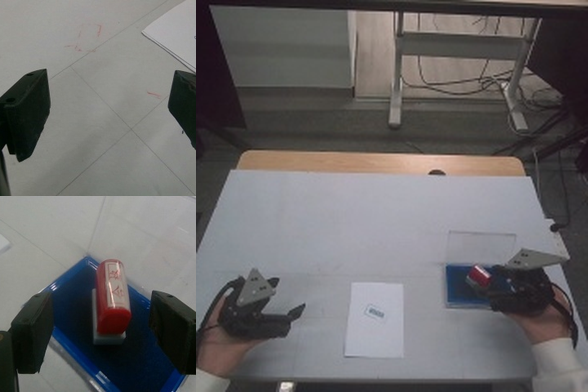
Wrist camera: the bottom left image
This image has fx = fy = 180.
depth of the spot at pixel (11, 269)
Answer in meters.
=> ~0.194 meters
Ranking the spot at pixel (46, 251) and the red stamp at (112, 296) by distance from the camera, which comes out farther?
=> The spot at pixel (46, 251)
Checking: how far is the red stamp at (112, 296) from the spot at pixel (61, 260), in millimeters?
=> ~104 millimeters
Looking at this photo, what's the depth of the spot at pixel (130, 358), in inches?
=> ~5.5 inches
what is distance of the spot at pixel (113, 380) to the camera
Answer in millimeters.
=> ~131 millimeters
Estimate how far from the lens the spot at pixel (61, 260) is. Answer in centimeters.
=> ~20.3 centimeters
